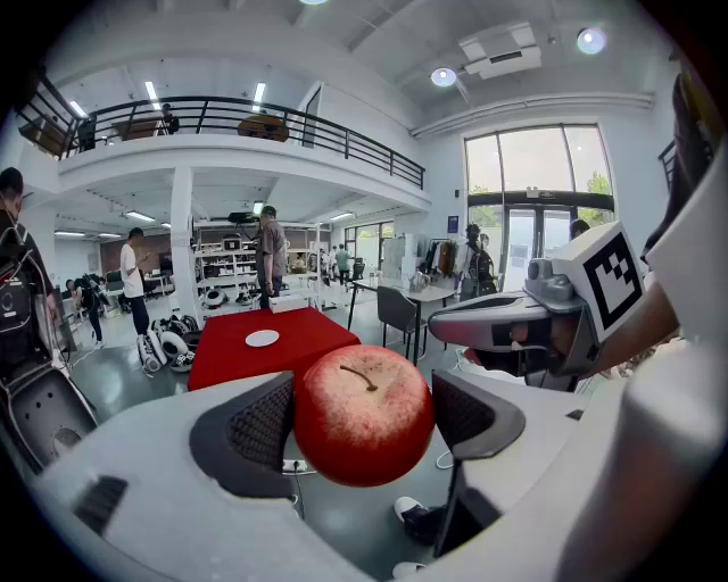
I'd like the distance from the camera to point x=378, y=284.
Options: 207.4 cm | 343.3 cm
207.4 cm
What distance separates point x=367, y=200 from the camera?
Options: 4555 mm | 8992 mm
4555 mm
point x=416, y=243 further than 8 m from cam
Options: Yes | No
No
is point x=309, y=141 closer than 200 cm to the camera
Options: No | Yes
No
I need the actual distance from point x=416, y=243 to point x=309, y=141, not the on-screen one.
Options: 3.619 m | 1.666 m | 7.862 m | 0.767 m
3.619 m
